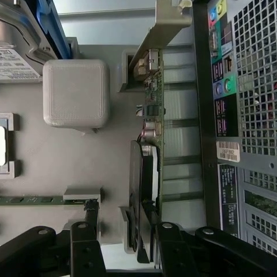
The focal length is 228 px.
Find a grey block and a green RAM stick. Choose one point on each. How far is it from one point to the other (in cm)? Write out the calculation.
Grey block: pixel (76, 93), depth ≈ 9.5 cm
Green RAM stick: pixel (25, 199), depth ≈ 22.5 cm
Difference in the image plane ≈ 10.4 cm
Depth difference = 22.5 - 9.5 = 13.0 cm
Straight-line distance = √(difference in the image plane² + depth difference²) = √(10.4² + 13.0²) = 16.6 cm
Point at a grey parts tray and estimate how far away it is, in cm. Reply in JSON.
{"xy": [56, 167], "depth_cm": 23.5}
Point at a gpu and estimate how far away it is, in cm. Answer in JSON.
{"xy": [148, 167], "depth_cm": 16.1}
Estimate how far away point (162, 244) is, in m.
0.09
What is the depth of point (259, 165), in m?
0.17
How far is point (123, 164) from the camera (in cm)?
23.7
